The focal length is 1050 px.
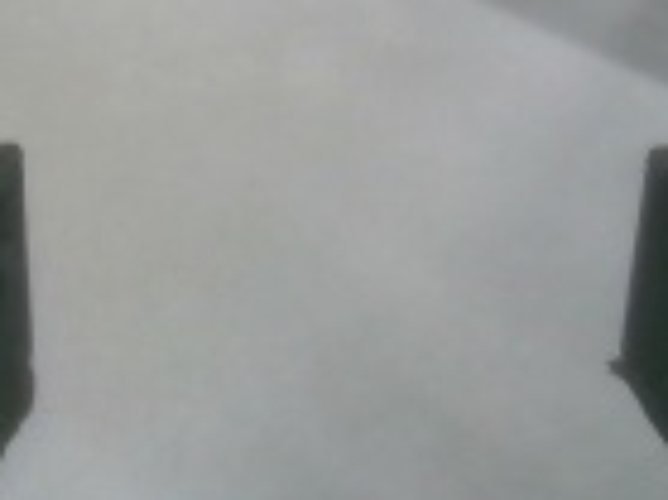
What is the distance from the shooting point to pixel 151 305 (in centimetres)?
18.8

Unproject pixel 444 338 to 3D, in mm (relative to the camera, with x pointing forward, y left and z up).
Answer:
(181, -18, -15)

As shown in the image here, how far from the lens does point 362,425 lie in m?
0.174

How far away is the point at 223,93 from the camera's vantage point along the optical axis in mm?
212

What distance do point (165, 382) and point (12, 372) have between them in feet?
0.298

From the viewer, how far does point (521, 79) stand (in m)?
0.208

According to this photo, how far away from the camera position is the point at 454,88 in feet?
0.685

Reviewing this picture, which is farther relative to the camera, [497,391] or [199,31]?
[199,31]

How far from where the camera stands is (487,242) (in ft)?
0.624

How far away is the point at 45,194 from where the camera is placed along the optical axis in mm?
202

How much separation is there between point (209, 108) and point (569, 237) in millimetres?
75

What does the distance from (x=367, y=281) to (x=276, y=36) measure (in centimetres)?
6.3

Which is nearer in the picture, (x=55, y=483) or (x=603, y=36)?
(x=55, y=483)

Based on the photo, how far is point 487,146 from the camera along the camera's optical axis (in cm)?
20.1

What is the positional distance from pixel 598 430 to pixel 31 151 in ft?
0.392

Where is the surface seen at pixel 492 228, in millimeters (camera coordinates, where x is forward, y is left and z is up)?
(192, -28, 4)

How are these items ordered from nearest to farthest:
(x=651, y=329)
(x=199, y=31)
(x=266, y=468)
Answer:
(x=651, y=329) → (x=266, y=468) → (x=199, y=31)

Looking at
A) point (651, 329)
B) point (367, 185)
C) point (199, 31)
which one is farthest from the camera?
point (199, 31)

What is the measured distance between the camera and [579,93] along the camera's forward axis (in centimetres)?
20.5

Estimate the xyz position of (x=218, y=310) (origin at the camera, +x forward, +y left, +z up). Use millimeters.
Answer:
(186, 21, -10)

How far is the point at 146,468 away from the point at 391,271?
54 millimetres

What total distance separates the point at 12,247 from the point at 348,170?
0.116m
